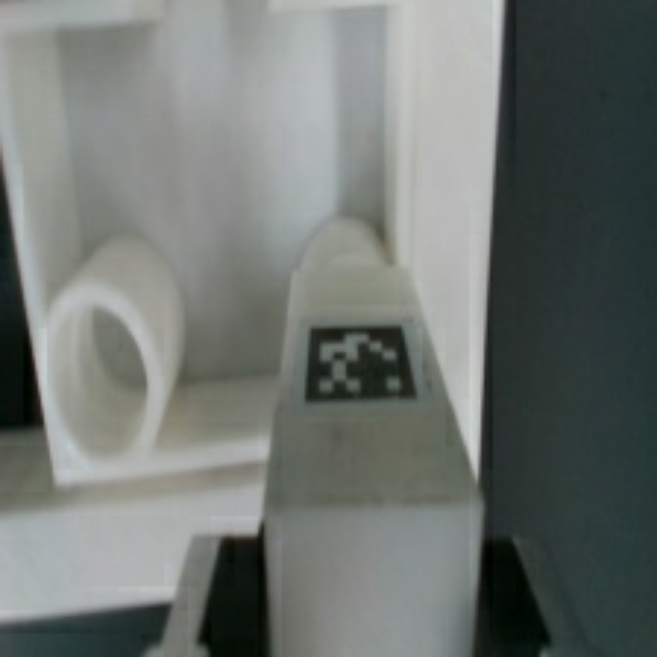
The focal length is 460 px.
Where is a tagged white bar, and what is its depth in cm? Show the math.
Position in the image: (365, 441)
Opposite edges: (271, 460), (467, 460)
Size in the image = 467 − 271 = 196 px
Real size ≈ 3.0 cm
Depth = focal length × real size ÷ size in the image = 460 × 3.0 ÷ 196 = 7.0 cm
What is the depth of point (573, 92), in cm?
14.4
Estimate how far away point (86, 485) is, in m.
0.134
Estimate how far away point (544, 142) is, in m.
0.147
